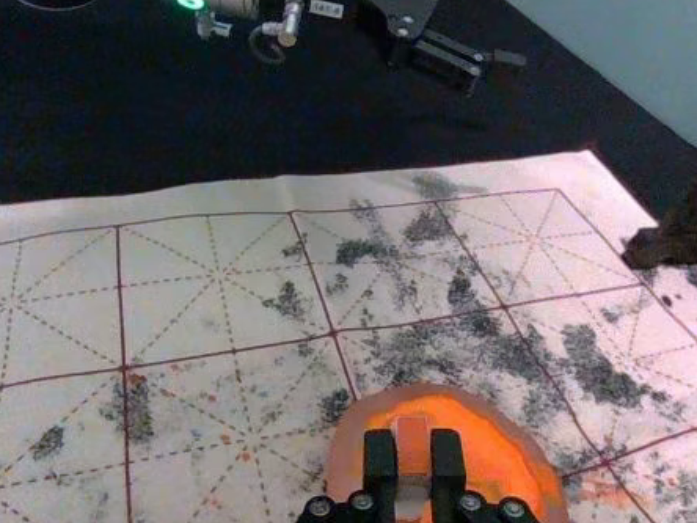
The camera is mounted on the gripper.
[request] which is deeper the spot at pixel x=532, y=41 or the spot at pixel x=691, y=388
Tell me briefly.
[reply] Looks like the spot at pixel x=532, y=41.
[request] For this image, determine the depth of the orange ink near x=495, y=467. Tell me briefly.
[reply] 25 centimetres from the camera.
